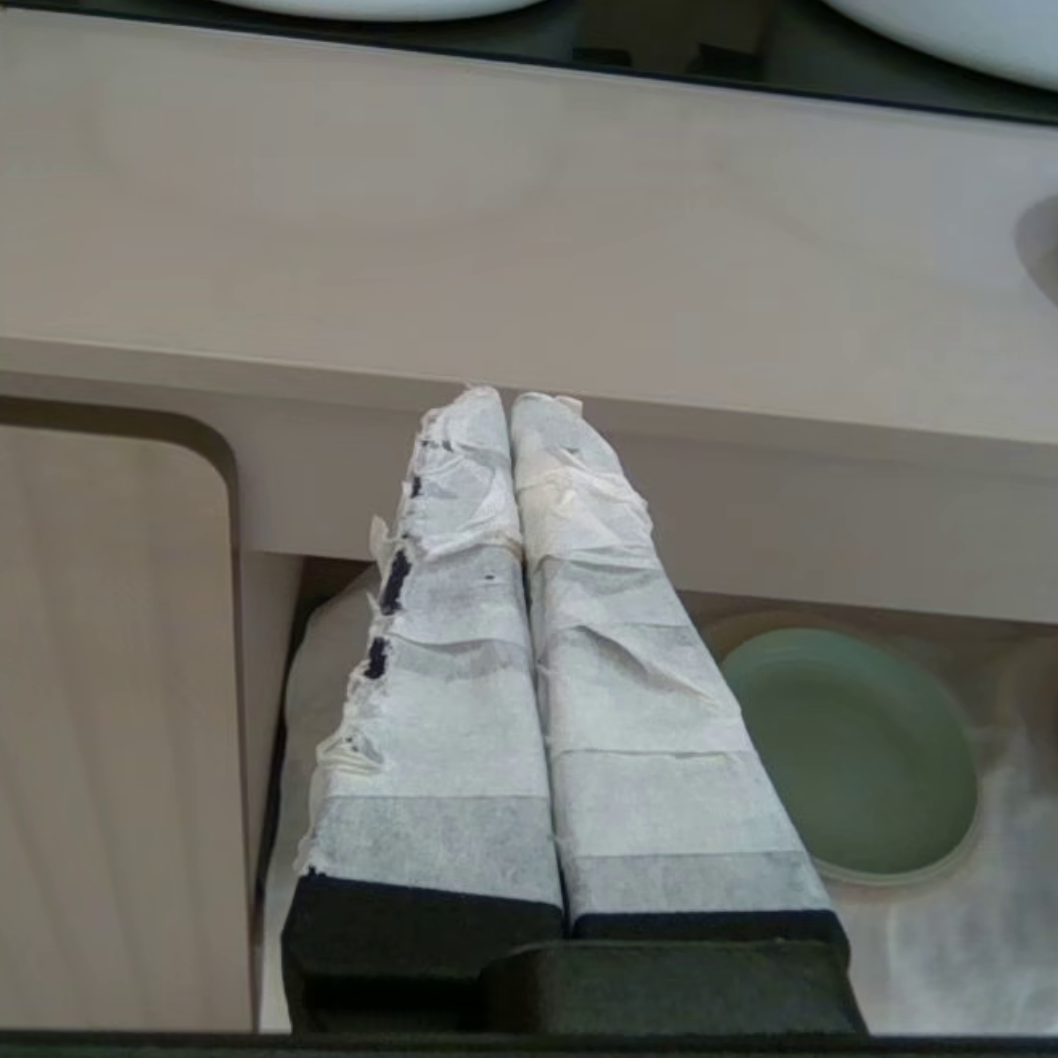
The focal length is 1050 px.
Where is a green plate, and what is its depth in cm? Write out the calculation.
Location: (857, 725)
Endpoints: (807, 627), (930, 875)
Size in the image = sqrt((930 - 807)^2 + (875 - 627)^2) = 277 px
Real size ≈ 19.5 cm
Depth = focal length * real size / size in the image = 1050 * 19.5 / 277 = 73.9 cm
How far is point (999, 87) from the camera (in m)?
0.61
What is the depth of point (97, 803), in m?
0.54
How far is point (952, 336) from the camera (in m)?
0.41
